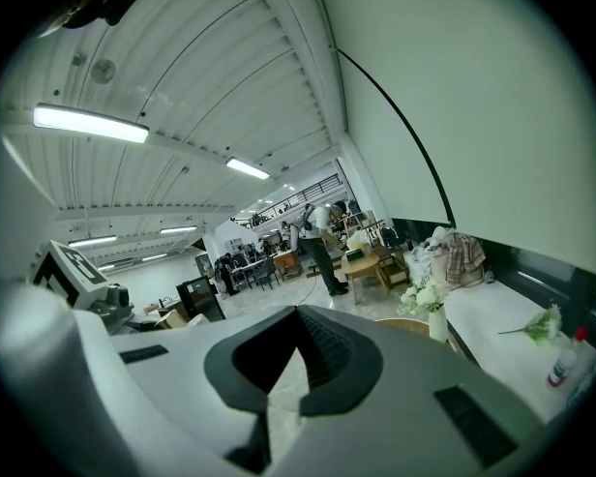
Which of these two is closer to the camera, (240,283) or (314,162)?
(314,162)

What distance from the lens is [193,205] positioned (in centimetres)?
342.7

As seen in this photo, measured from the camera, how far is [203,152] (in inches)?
73.35

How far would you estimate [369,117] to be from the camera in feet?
3.984

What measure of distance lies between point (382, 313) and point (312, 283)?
6.058ft

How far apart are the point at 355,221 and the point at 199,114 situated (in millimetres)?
4150

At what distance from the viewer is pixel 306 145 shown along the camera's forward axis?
9.811ft

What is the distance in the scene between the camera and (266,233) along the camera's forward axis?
4.954 meters

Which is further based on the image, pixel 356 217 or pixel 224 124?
pixel 356 217

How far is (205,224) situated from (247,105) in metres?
4.105

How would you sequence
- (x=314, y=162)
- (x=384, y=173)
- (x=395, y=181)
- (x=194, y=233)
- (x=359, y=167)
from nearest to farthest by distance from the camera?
(x=395, y=181)
(x=384, y=173)
(x=359, y=167)
(x=314, y=162)
(x=194, y=233)

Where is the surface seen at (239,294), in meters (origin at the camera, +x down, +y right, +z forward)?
(1.842, -1.909, 4.433)

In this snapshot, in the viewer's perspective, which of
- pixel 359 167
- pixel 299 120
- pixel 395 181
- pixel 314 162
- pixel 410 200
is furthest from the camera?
pixel 314 162

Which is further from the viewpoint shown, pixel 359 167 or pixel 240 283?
pixel 240 283

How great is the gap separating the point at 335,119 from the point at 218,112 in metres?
1.804

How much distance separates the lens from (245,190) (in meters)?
4.004

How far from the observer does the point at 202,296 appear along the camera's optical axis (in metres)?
1.831

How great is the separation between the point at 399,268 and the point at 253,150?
3.233m

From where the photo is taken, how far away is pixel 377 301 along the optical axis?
5.106 ft

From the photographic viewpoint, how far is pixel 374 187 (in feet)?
7.801

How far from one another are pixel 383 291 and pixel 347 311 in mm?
538

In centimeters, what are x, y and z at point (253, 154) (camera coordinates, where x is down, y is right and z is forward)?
(-167.5, -89.9, 259.3)

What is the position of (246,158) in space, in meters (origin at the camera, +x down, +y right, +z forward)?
(-1.617, -1.047, 2.625)
